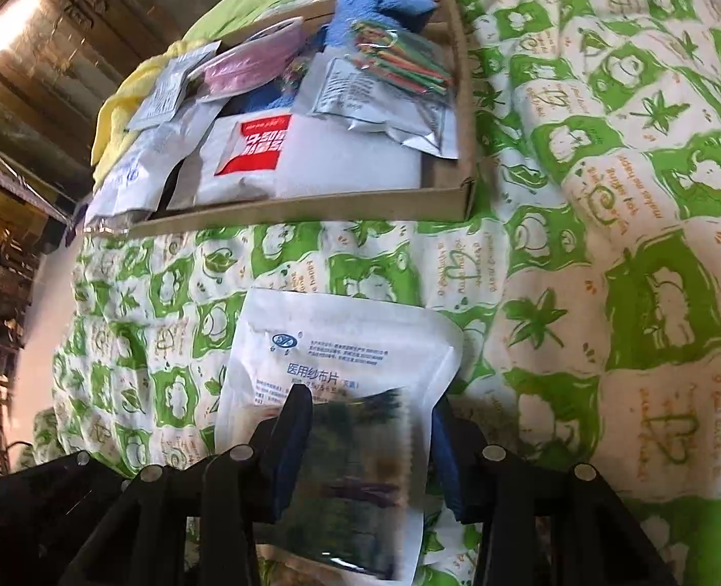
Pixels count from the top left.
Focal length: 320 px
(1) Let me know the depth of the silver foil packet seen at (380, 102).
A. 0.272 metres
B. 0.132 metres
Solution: B. 0.132 metres
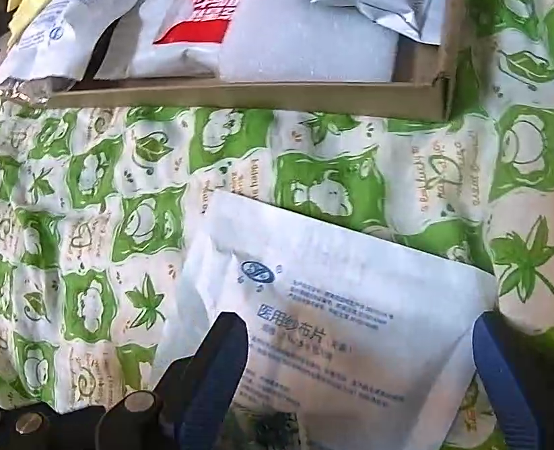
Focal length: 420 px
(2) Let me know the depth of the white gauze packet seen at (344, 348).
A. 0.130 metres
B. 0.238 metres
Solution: A. 0.130 metres
